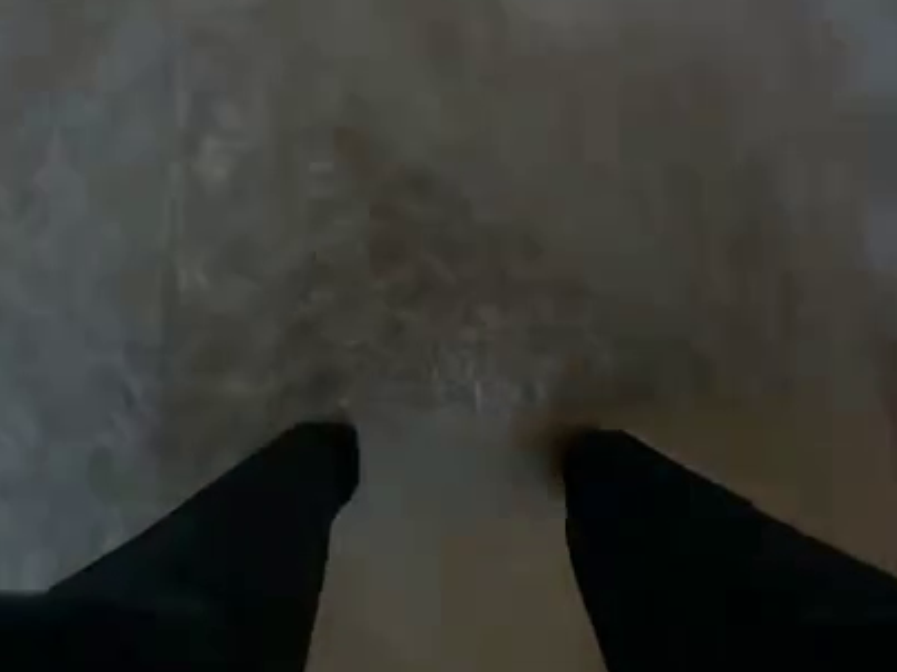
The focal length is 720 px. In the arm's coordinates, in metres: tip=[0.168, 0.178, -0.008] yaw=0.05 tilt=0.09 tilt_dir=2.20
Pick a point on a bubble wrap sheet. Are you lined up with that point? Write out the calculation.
Bubble wrap sheet: pixel (435, 394)
Going straight down, the gripper lands at: (443, 440)
Offset right in the picture ≈ -0.001 m
Offset up in the picture ≈ 0.010 m
Picture right, in the arm's axes = (cos(yaw), sin(yaw)) = (cos(0.05), sin(0.05)) = (0.999, 0.050)
Picture up, in the arm's axes = (-sin(yaw), cos(yaw)) = (-0.050, 0.999)
Move = offset right × picture right + offset up × picture up = -0.001 × (0.999, 0.050) + 0.010 × (-0.050, 0.999) = (-0.001, 0.010) m
Goal = tip + move = (0.168, 0.178) + (-0.001, 0.010) = (0.167, 0.188) m
Distance to move = √((-0.001)² + 0.010²) = 0.010 m
Lined up (within 0.02 m)? 0.010 < 0.02, so yes
